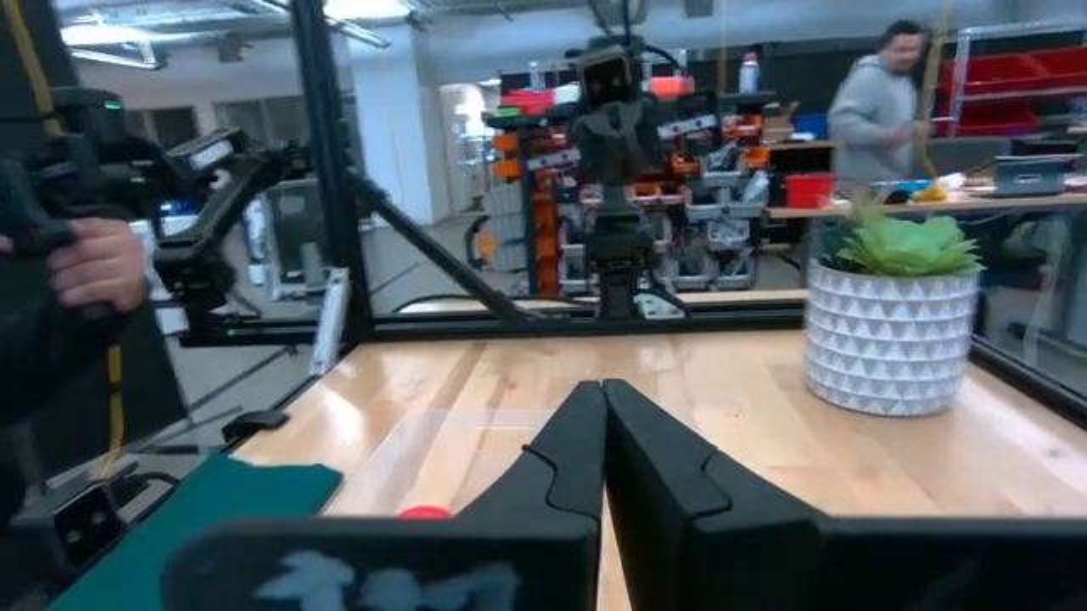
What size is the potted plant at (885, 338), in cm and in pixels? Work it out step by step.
Physical size ≈ 16.7 cm
Endpoints: (875, 412), (902, 219)
Apparent size = √((902 − 875)² + (412 − 219)²) = 195 px
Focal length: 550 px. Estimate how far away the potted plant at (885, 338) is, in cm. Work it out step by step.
Depth = focal length × physical size / apparent size = 550 × 16.7 / 195 = 47.1 cm
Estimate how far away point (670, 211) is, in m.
2.183
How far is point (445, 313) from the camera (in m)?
0.780
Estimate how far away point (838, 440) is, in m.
0.445
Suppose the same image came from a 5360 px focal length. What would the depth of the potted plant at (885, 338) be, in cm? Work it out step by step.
Depth = focal length × physical size / apparent size = 5360 × 16.7 / 195 = 459.0 cm
